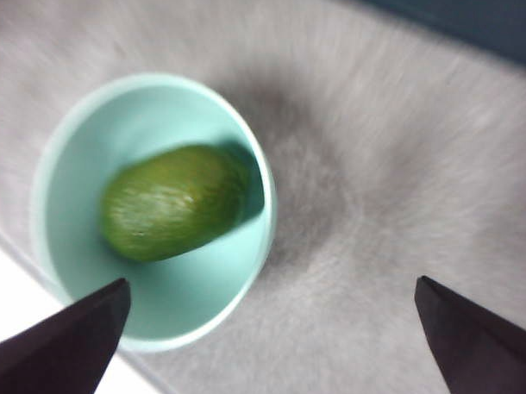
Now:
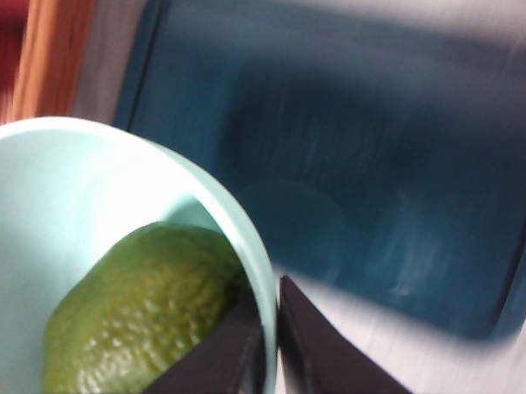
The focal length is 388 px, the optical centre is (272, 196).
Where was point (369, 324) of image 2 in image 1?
[445, 61]
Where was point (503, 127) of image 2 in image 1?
out of view
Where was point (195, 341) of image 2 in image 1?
moved
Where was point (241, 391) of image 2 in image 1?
on the gripper
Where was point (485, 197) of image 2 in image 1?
out of view
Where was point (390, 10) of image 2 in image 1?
out of view
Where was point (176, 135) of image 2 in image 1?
out of view
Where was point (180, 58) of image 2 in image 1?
out of view
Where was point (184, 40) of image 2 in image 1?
out of view
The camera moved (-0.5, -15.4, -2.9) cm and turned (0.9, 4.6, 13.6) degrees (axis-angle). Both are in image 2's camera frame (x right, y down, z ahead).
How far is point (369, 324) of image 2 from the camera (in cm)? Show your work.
In image 1: (445, 61)
Lens distortion: small
Without the rotation = (445, 61) rotated by (-0.9, -4.6, -13.6) degrees = (374, 39)
Shift in y = 39 - 324 = -285 px
Pixels from centre = 39 - 196 = -157 px
Depth = (focal length * move down - pixels from centre * move ahead) / shift = (388 * (-15.4) - (-157) * (-2.9)) / (-285) = (-5975.2 - 455.3) / (-285) = -6430.5 / (-285) = 22.6 cm
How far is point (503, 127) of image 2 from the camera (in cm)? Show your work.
In image 1: out of view, so can't triangulate
Depth by eye ~ 20.7 cm
